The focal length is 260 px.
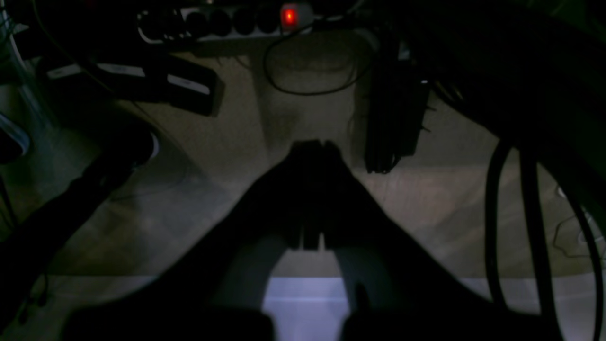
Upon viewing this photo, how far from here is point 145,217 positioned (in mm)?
915

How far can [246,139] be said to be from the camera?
70.1cm

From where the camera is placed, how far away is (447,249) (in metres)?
0.949

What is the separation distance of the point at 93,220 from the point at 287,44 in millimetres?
960

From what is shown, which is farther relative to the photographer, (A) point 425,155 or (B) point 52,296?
(B) point 52,296

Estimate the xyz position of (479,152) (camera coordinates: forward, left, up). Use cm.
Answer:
(68.6, -45.8, 5.5)

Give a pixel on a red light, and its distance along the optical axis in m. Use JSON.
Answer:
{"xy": [288, 16], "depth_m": 0.429}

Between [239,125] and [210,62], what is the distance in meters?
0.163

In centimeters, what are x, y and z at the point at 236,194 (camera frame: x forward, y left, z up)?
(82.7, 23.2, -6.9)

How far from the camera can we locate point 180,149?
2.395 feet

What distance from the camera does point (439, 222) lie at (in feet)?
2.833

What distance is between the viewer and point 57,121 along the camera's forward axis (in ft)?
2.072

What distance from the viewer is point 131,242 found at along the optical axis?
39.70 inches

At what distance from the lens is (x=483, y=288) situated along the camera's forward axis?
1.018 m

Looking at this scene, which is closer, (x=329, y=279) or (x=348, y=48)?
(x=348, y=48)

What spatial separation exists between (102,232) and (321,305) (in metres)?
0.893

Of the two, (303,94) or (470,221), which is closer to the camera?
(303,94)

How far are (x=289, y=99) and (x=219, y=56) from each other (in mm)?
179
